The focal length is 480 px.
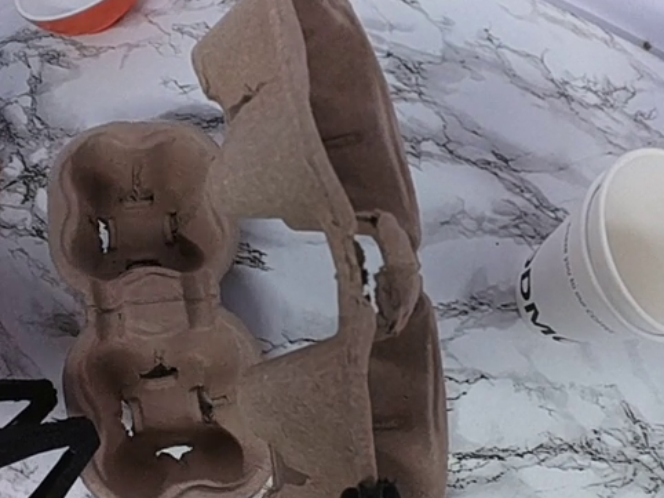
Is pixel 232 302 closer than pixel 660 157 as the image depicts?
No

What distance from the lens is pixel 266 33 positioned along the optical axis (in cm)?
11.4

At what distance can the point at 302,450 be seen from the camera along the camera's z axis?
11.1cm

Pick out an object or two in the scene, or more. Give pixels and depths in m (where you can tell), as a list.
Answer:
- white cup [630, 264]
- pulp carrier [154, 353]: 0.219 m

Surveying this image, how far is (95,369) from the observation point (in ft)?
0.66

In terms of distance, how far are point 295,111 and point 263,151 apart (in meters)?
0.02

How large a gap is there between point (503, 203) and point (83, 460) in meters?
0.29

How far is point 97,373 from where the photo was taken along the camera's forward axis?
7.90 inches

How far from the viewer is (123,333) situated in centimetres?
21.0

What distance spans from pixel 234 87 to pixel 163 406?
0.559ft

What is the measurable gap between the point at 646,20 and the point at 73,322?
1.836ft

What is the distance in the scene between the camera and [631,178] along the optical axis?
0.18m

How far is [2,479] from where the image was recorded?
24.1cm

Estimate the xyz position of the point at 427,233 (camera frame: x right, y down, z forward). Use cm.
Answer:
(6.1, -1.0, 30.0)

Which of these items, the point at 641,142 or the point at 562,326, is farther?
the point at 641,142

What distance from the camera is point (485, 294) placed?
0.29 meters

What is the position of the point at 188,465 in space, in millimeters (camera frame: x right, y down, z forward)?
(-73, 107, 214)

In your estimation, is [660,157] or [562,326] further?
[562,326]
